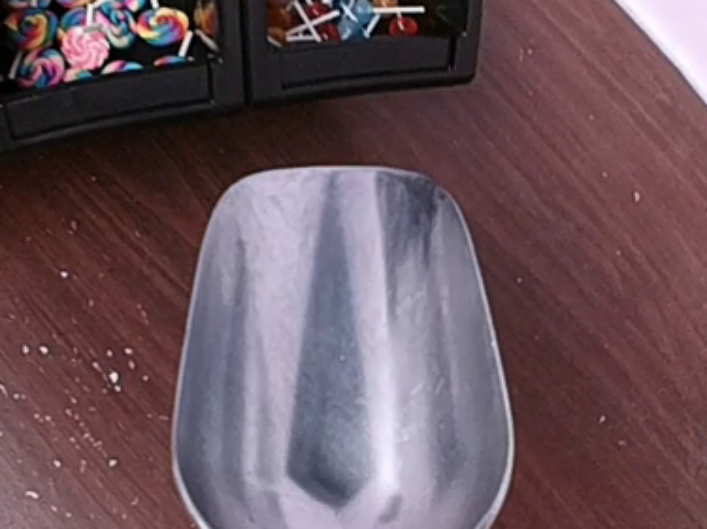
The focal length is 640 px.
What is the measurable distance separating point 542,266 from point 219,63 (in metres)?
0.244

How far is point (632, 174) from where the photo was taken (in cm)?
45.7

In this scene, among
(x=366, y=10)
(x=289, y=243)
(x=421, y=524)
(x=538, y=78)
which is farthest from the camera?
(x=538, y=78)

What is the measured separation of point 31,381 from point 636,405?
0.374 m

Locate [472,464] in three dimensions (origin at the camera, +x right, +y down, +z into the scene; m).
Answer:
(0.020, 0.034, 0.104)

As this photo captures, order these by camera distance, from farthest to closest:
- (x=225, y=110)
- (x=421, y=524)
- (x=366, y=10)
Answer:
(x=366, y=10), (x=225, y=110), (x=421, y=524)

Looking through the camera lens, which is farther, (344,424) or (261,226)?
(261,226)

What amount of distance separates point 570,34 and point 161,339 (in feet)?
1.295

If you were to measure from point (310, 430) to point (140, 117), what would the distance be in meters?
0.199

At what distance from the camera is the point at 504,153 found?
42.3 cm

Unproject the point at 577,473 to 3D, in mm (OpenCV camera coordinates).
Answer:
(142, 131, 371)

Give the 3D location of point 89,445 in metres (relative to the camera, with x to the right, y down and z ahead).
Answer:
(-0.134, 0.091, 0.296)

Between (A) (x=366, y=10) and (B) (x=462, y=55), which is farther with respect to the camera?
(A) (x=366, y=10)

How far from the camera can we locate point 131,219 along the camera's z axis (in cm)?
33.6

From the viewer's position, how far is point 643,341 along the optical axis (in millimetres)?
416

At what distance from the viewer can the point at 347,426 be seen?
0.378 feet

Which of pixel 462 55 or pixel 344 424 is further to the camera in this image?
pixel 462 55

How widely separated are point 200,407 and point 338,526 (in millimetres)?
31

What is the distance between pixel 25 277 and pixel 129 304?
59 mm

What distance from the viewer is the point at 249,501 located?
0.101m

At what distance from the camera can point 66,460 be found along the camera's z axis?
0.953 feet

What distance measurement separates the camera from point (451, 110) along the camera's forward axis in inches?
16.57

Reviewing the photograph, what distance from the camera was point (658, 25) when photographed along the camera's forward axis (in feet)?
1.705
